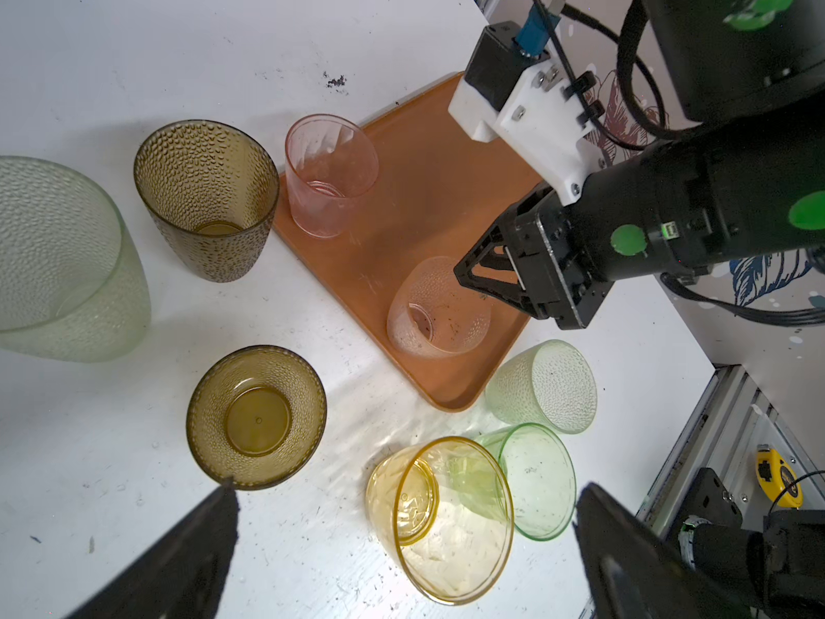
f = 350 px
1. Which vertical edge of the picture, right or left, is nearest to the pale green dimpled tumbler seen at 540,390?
right
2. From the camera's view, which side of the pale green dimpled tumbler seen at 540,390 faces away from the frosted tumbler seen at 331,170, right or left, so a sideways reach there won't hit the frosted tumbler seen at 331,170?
right
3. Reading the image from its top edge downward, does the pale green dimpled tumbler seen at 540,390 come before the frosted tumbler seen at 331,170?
no
